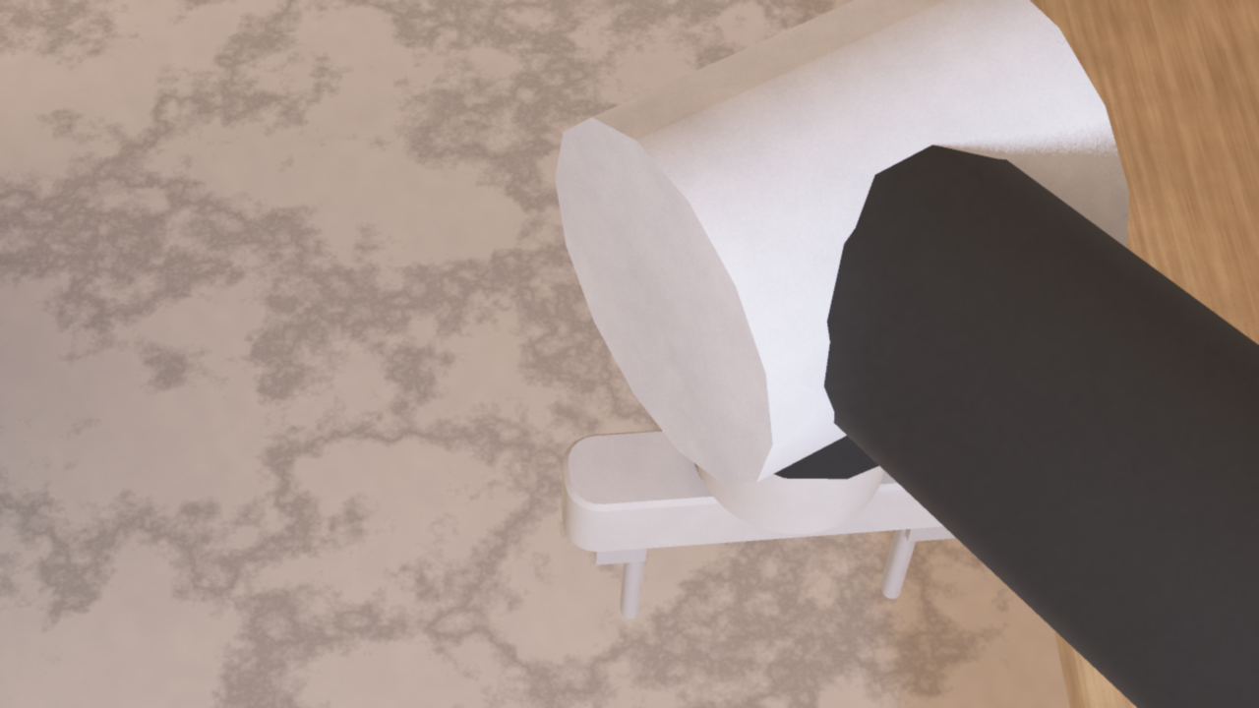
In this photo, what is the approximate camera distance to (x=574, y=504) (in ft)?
2.300

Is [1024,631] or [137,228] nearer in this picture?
[1024,631]

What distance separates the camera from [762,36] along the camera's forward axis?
2.139 meters

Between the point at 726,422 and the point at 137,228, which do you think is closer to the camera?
the point at 726,422

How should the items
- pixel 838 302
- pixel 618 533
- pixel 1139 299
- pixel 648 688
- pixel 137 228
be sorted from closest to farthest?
pixel 1139 299 < pixel 838 302 < pixel 618 533 < pixel 648 688 < pixel 137 228

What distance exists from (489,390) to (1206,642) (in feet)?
4.688

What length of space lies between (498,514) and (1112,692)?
876 mm

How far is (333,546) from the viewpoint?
1775mm

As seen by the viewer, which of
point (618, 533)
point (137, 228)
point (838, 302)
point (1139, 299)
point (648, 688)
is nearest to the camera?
point (1139, 299)

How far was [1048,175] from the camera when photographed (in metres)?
0.576

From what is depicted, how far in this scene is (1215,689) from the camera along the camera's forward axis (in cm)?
46.3

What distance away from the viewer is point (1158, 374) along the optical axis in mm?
494

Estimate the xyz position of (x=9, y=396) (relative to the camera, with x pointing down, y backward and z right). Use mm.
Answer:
(36, -1868, -518)

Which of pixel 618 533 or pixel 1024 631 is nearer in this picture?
pixel 618 533

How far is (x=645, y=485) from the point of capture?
70.2cm

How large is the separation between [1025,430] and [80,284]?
1.550 metres

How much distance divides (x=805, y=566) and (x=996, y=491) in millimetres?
1260

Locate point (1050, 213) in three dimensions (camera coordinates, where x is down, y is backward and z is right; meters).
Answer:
(-0.034, -0.545, 0.103)

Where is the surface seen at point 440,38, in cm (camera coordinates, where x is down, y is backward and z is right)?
(-30.1, -213.8, -18.1)

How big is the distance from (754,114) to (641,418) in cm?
129.6

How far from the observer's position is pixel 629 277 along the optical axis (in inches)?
23.72

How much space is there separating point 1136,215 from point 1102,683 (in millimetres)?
281

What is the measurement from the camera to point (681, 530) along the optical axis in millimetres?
713
